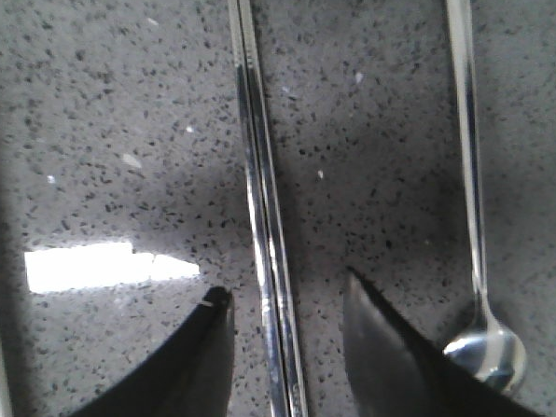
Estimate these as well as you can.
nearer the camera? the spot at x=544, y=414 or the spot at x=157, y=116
the spot at x=157, y=116
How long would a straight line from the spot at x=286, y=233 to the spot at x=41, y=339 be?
~97 mm
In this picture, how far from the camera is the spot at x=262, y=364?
~177 mm
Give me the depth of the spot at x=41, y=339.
~170 mm
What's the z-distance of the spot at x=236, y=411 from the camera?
~180 mm
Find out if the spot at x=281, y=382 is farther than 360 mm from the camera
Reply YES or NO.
NO
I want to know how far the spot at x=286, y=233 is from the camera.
~171 mm
